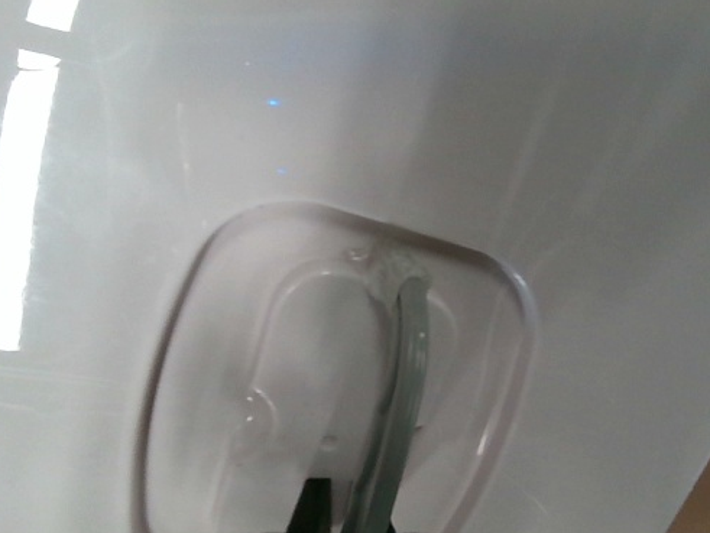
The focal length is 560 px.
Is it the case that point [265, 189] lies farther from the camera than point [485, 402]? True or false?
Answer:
False.
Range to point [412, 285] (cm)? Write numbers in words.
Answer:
Sixteen centimetres.
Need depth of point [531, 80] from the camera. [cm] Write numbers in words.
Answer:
Sixteen centimetres.
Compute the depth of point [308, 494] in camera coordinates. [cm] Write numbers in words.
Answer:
Fifteen centimetres.
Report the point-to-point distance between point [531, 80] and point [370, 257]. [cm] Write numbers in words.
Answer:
Seven centimetres.
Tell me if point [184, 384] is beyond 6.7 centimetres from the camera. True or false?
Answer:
True.
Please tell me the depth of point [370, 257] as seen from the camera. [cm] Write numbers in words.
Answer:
Sixteen centimetres.
